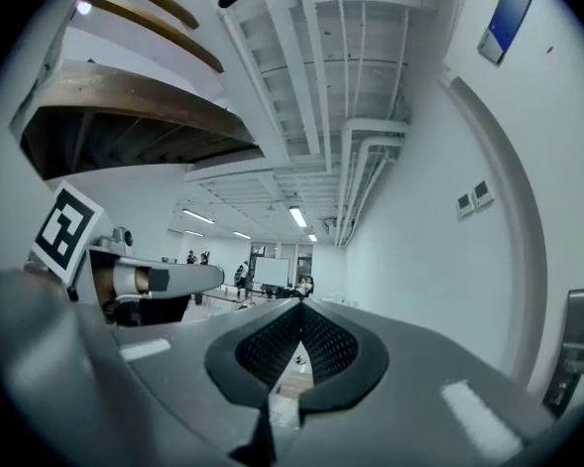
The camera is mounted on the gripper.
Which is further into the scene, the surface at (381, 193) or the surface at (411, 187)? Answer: The surface at (381, 193)
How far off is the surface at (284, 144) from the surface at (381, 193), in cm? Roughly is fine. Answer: ~120 centimeters
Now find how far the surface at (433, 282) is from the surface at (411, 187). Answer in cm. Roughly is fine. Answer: ~65 centimeters
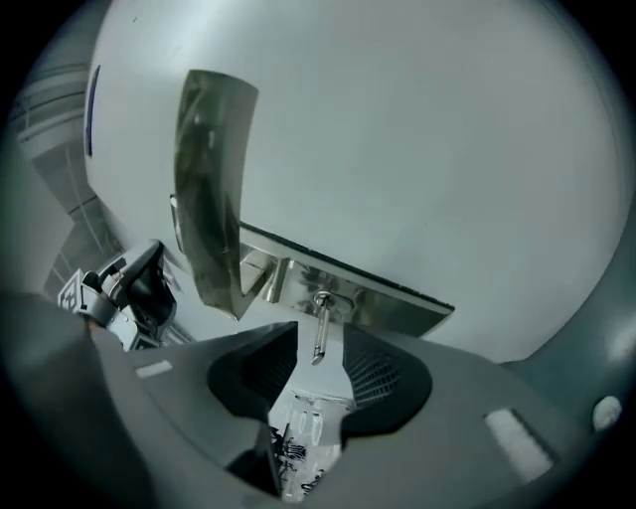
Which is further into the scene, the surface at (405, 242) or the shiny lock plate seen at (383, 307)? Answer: The shiny lock plate seen at (383, 307)
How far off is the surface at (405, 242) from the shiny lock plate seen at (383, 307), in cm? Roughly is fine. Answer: ~7 centimeters
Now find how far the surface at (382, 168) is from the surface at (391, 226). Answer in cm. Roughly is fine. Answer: ~4 centimeters
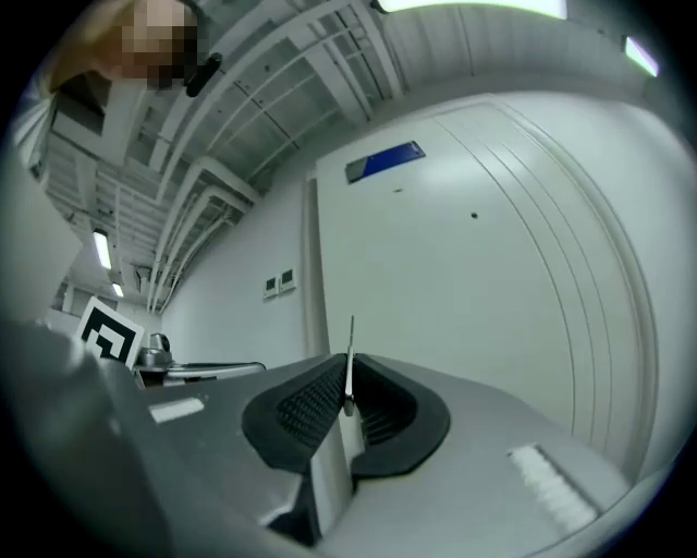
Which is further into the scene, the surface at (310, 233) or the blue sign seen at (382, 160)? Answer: The surface at (310, 233)
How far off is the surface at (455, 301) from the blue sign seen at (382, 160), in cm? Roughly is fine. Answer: ~51 centimeters
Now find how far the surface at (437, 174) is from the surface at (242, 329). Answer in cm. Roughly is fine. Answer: ~103 centimeters
